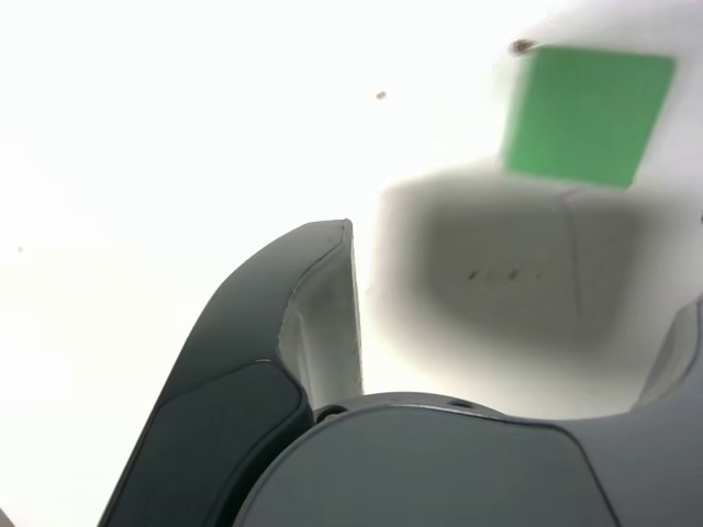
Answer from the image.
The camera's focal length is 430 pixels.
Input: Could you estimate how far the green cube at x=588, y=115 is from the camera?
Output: 13.6 centimeters
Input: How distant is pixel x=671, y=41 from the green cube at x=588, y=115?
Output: 5.5 centimeters
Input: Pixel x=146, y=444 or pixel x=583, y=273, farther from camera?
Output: Pixel x=583, y=273
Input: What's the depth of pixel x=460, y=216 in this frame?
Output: 19.9 centimeters
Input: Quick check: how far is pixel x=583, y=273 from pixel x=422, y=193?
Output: 8.2 centimeters
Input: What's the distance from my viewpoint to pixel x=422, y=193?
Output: 20.0 centimeters
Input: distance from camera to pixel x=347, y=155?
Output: 20.2 centimeters
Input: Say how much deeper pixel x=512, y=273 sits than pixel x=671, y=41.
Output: 5.0 centimeters
